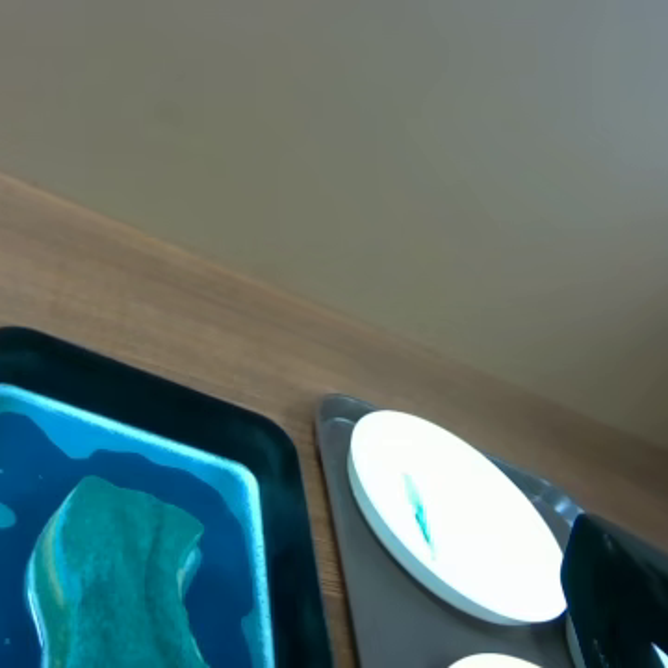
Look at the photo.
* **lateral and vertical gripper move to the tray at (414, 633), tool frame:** 0.086 m to the right, then 0.232 m down
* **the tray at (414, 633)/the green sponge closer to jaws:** the green sponge
